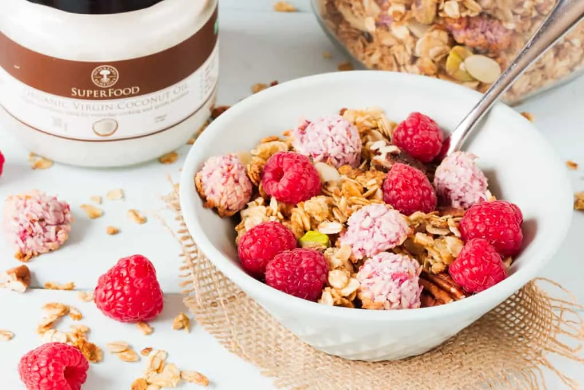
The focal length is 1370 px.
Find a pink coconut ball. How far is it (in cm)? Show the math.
Position in the image: (375, 230)
Opposite edges: (340, 241), (407, 219)
Size in the image = √((407 − 340)² + (241 − 219)²) = 71 px
Actual size ≈ 2.4 cm
Depth = focal length × actual size ÷ size in the image = 1370 × 2.4 ÷ 71 = 46.3 cm
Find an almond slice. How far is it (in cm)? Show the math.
Position in the image: (483, 68)
Opposite edges: (464, 60), (499, 75)
Size in the image = √((499 − 464)² + (75 − 60)²) = 38 px
Actual size ≈ 1.5 cm
Depth = focal length × actual size ÷ size in the image = 1370 × 1.5 ÷ 38 = 54.1 cm
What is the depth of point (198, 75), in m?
0.535
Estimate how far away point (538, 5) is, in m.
0.529
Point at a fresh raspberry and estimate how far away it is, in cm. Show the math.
Position in the image: (130, 291)
Opposite edges: (95, 304), (157, 280)
Size in the image = √((157 − 95)² + (304 − 280)²) = 66 px
Actual size ≈ 2.3 cm
Depth = focal length × actual size ÷ size in the image = 1370 × 2.3 ÷ 66 = 47.7 cm
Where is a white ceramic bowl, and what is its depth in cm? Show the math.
Position in the image: (399, 97)
Opposite edges: (182, 199), (571, 208)
Size in the image = √((571 − 182)² + (208 − 199)²) = 389 px
Actual size ≈ 13.6 cm
Depth = focal length × actual size ÷ size in the image = 1370 × 13.6 ÷ 389 = 47.9 cm
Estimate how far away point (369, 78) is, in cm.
51.4
